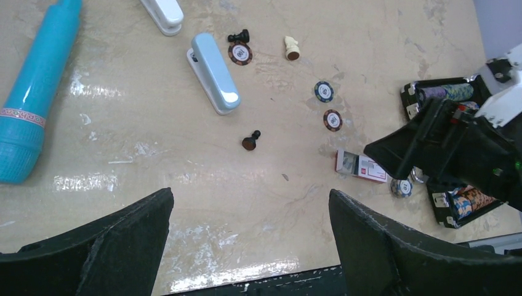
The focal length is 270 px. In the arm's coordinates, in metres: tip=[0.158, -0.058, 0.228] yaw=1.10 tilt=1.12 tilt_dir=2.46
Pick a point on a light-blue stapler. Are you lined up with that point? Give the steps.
Light-blue stapler: pixel (214, 73)
Going straight down, the gripper lands at: (191, 204)
Error right in the picture ~ 0.011 m
Error up in the picture ~ 0.166 m
Picture right, in the arm's axes = (cos(yaw), sin(yaw)) = (cos(1.10), sin(1.10)) = (0.454, 0.891)
Picture up, in the arm's axes = (-sin(yaw), cos(yaw)) = (-0.891, 0.454)
Move = error right * picture right + error up * picture up = 0.011 * (0.454, 0.891) + 0.166 * (-0.891, 0.454) = (-0.143, 0.085) m
Target = tip + move = (0.158, -0.058) + (-0.143, 0.085) = (0.015, 0.027) m
Distance to move = sqrt((-0.143)**2 + 0.085**2) = 0.166 m
Lined up (within 0.02 m)? 0.166 >= 0.02, so no
